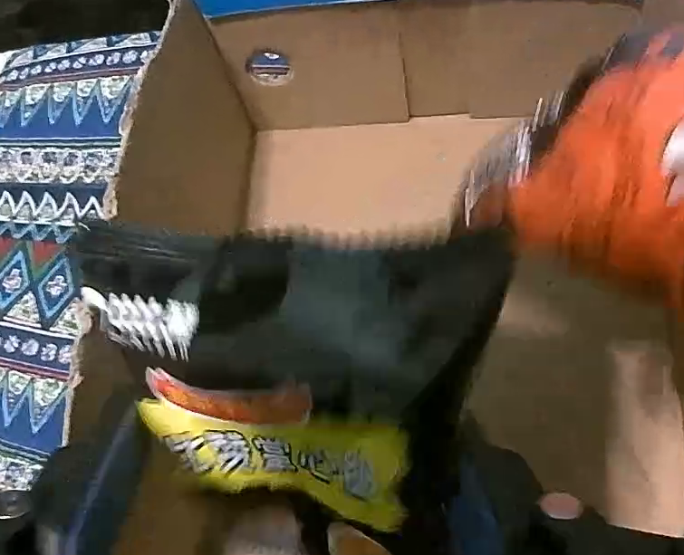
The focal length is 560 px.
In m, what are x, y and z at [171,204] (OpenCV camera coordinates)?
(-0.067, -0.029, 0.212)

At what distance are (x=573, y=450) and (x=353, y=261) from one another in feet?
0.59

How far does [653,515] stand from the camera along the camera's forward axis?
19.9cm

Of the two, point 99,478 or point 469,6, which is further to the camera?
point 469,6

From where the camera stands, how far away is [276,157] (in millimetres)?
308

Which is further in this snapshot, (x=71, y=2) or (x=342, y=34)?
(x=71, y=2)

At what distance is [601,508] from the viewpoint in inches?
8.10

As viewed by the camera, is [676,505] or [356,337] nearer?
[356,337]

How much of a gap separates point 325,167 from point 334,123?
0.03 m

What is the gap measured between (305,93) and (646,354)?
21.7 cm

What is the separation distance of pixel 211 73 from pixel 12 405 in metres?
0.22

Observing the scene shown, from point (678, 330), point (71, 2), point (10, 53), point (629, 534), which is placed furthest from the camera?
point (71, 2)

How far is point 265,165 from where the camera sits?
30.6cm

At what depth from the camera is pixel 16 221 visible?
319 millimetres

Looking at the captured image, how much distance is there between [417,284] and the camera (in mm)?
89

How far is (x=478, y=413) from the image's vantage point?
0.23 metres

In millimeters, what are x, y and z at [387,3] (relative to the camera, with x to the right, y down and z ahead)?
(23, -123, 230)

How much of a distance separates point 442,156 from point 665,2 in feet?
0.48

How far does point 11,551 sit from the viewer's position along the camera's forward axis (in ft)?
0.20

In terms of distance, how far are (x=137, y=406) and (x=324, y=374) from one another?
0.129ft

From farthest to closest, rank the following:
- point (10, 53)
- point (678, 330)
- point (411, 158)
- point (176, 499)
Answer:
point (10, 53)
point (411, 158)
point (678, 330)
point (176, 499)

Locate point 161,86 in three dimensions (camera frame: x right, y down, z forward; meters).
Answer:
(-0.072, -0.077, 0.208)

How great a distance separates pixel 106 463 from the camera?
0.09 meters
